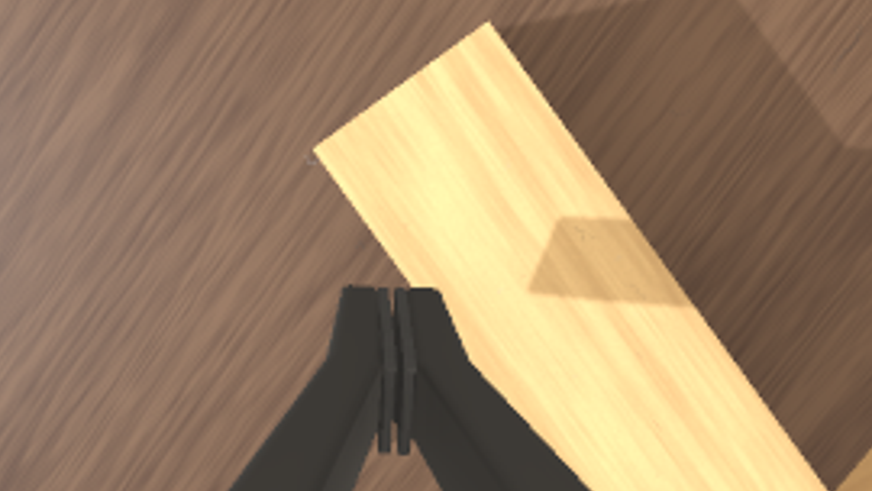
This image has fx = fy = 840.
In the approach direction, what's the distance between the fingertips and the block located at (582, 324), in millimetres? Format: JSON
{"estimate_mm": 17}

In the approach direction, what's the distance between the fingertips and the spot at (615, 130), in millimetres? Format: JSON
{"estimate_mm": 62}

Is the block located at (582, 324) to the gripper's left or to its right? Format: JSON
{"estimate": "right"}

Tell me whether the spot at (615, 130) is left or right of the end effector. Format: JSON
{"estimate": "right"}

